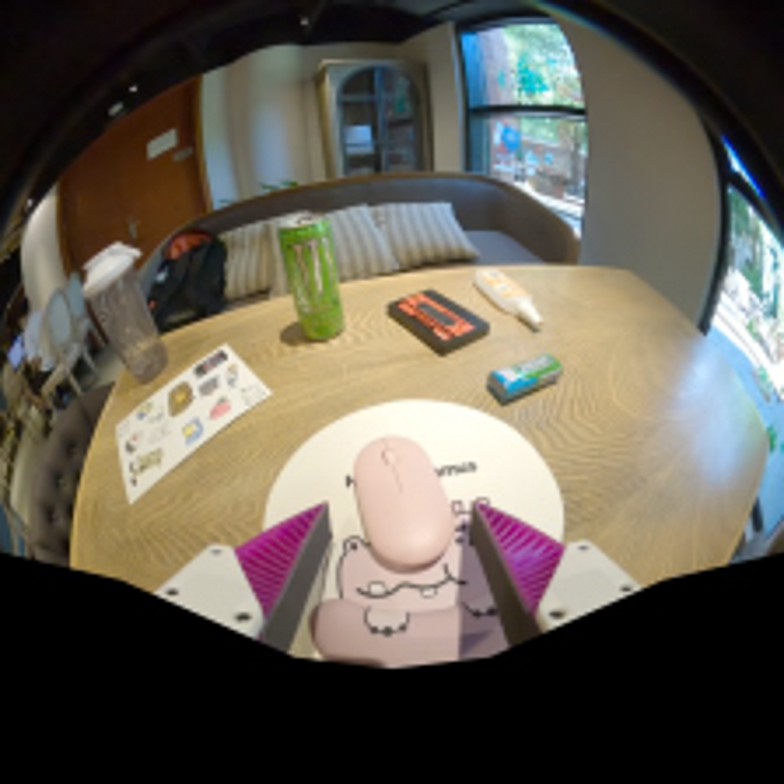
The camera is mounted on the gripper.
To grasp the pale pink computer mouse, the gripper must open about 57 mm.
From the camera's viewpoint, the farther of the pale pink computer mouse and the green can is the green can.
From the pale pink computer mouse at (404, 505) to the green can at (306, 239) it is 266 mm.
